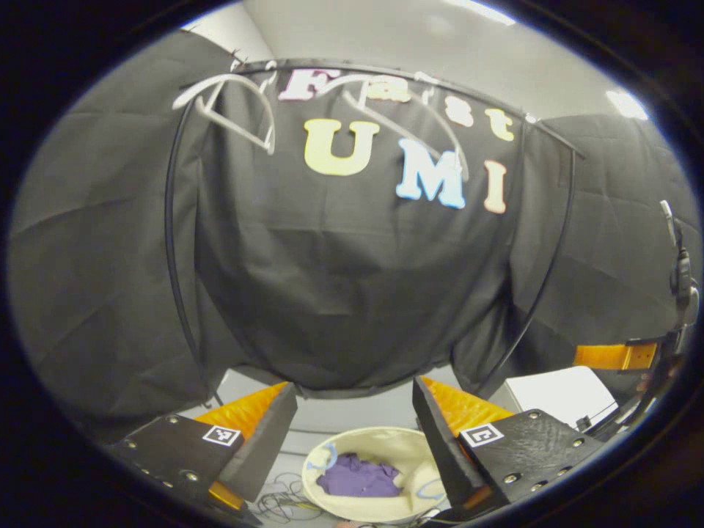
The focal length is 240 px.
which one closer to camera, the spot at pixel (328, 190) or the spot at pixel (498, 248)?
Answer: Should be the spot at pixel (328, 190).
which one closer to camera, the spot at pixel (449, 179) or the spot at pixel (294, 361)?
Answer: Should be the spot at pixel (449, 179).
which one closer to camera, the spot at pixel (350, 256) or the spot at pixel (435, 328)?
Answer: Should be the spot at pixel (350, 256).
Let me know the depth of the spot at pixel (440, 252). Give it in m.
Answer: Looks like 1.021m.
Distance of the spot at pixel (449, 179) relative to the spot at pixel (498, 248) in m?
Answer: Straight line: 0.504m.
